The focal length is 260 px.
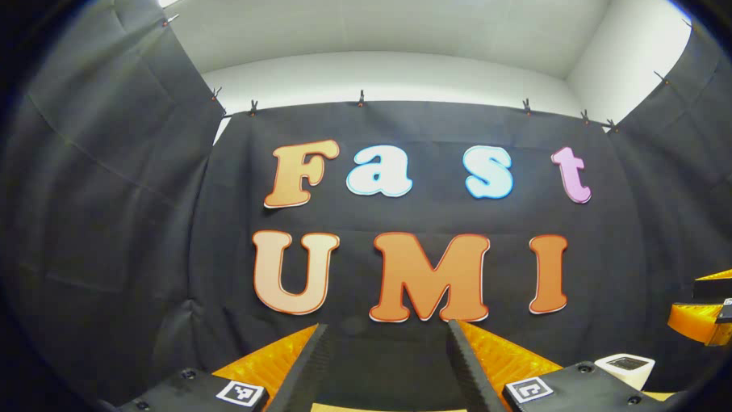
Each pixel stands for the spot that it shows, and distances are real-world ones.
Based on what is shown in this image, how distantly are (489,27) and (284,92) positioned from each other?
190.4 centimetres

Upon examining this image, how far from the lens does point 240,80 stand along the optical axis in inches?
80.06

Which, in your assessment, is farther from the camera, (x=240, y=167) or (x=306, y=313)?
(x=240, y=167)

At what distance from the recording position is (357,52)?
6.574ft

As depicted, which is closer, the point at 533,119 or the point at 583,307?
the point at 583,307

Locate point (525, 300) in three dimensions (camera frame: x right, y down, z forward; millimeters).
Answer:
(445, 305, 568)

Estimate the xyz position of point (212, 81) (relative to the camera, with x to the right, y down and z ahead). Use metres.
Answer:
(-1.698, -1.524, 2.097)

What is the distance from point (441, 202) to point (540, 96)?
1.927 meters

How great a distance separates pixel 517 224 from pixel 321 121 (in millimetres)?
865

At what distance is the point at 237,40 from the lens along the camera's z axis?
1798mm

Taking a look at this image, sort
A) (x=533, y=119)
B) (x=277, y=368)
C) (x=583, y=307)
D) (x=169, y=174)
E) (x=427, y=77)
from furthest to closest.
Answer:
(x=427, y=77), (x=533, y=119), (x=169, y=174), (x=583, y=307), (x=277, y=368)

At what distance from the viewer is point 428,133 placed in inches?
35.14

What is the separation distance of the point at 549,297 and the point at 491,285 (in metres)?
0.198

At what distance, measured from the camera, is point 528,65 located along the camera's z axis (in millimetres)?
1777

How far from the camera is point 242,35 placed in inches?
68.37

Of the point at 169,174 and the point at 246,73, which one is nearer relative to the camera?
the point at 169,174

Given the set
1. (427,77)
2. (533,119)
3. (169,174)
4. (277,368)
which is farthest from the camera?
(427,77)

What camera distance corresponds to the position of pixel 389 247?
70.6 centimetres

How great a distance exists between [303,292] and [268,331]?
20.4 centimetres

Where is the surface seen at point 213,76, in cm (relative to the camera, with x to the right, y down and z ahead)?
(-174.4, -164.3, 213.2)

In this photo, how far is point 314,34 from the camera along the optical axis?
183.6 cm

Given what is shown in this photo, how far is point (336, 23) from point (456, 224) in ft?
7.266

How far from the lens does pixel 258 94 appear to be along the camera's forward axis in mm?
1906
